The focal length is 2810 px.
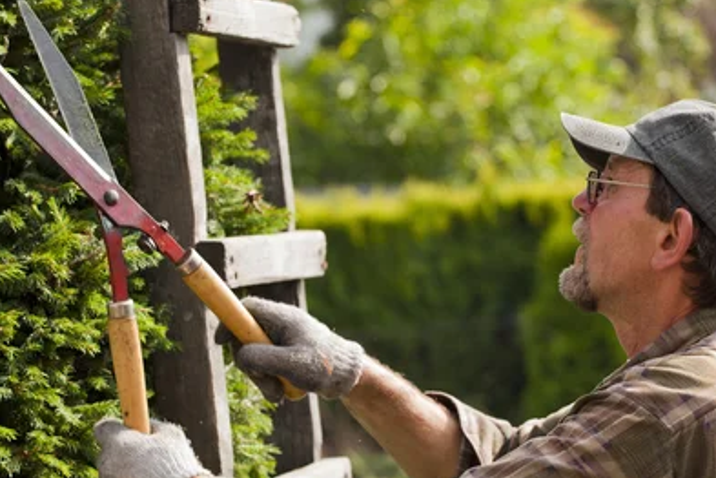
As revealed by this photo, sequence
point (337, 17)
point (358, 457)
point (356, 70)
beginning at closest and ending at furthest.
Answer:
point (358, 457)
point (356, 70)
point (337, 17)

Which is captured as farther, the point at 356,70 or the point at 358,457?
the point at 356,70

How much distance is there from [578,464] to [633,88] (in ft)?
72.8

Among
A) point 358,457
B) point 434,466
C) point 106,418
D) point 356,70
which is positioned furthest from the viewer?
point 356,70

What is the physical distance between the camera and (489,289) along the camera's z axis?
63.5 ft

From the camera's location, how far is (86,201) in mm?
5656

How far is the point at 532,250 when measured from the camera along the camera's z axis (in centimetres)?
1918

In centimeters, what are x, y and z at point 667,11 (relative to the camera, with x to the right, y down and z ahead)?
(321, -235, 2924)

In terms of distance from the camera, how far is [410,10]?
2295 centimetres

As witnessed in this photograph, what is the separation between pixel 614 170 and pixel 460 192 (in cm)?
1407

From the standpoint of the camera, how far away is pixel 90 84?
5629 millimetres

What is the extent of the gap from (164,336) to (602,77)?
18.6m

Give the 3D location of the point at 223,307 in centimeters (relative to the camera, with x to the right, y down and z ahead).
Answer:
(-25, 13, 521)

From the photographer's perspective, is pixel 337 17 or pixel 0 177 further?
pixel 337 17

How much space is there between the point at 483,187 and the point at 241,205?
42.0 ft

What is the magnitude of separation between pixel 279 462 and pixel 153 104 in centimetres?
142

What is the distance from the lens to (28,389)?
5104 mm

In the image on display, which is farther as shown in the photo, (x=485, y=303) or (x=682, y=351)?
(x=485, y=303)

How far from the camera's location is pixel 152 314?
5794mm

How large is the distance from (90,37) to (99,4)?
8 cm

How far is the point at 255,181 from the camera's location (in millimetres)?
6664

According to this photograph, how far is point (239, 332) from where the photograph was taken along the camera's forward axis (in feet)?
17.4

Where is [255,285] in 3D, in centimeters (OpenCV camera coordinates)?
(-23, 11, 645)
